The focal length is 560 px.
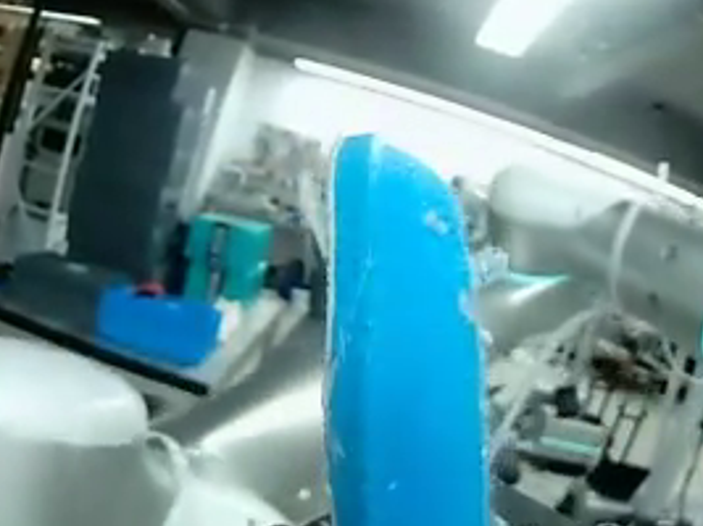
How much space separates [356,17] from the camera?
4289 millimetres

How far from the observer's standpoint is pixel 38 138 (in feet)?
11.565

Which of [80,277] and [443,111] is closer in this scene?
[80,277]

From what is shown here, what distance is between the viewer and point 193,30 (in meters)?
4.453

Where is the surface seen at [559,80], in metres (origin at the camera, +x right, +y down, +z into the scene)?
(1.532, -1.406, 3.845)

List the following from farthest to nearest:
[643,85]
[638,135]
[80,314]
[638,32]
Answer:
[638,135] > [643,85] > [638,32] > [80,314]

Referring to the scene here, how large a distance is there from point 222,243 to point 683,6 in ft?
8.447

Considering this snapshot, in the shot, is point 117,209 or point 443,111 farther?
point 443,111

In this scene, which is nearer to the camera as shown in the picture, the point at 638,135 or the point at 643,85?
the point at 643,85

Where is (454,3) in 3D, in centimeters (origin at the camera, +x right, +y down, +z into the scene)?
(66.7, -183.6, 358.1)

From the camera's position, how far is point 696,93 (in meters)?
3.190

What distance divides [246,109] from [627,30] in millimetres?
3024

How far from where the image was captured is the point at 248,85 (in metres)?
4.496

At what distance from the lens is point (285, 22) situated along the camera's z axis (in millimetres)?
4346

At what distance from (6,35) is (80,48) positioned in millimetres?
607

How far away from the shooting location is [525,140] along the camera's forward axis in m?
4.240

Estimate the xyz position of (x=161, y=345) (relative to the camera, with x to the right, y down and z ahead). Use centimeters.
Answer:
(-52.2, 21.9, 144.9)

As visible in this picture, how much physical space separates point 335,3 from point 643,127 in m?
2.720

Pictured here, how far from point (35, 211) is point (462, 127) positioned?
10.925 ft

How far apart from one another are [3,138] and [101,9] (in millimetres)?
1396

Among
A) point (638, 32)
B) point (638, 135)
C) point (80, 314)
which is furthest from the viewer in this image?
point (638, 135)

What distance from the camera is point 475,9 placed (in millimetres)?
3543

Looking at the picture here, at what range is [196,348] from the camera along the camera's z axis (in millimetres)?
1470
